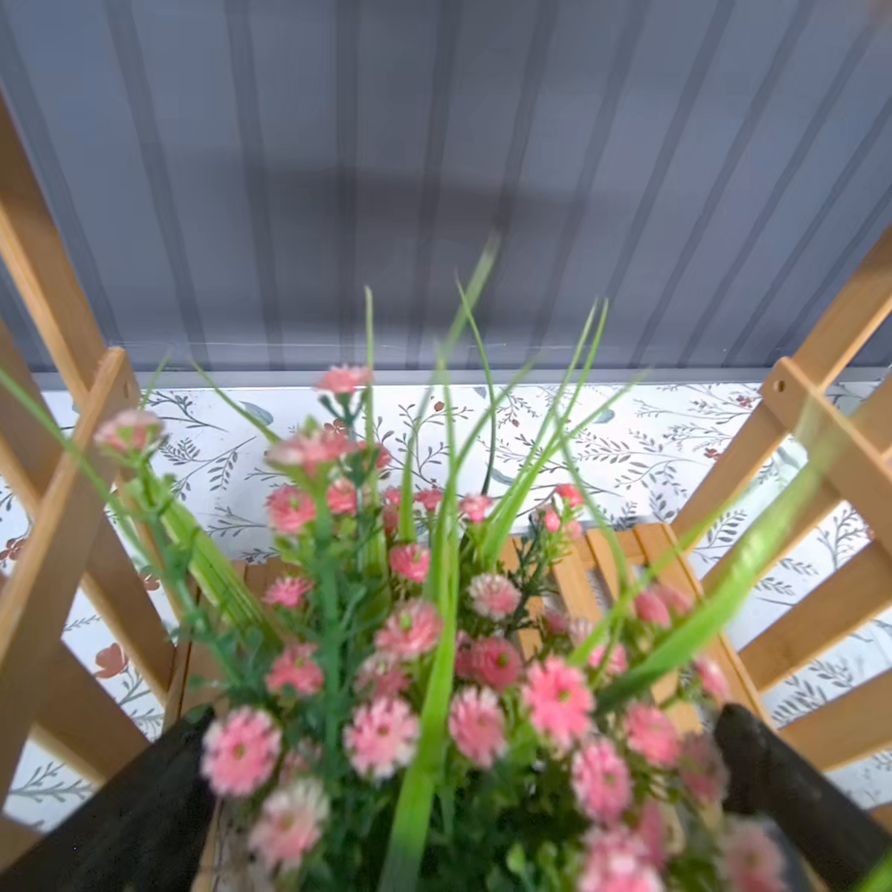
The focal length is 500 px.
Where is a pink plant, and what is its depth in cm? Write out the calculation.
Location: (244, 738)
Edge pixels: (203, 749), (279, 753)
Span in pixels = sqrt((279 - 203)^2 + (753 - 749)^2) = 76 px
Real span: about 1.2 cm
Distance from the camera = focal length * real span / span in pixels = 500 * 1.2 / 76 = 7.9 cm
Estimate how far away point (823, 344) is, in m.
0.229
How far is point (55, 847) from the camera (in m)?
0.063
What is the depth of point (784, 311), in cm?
51.2
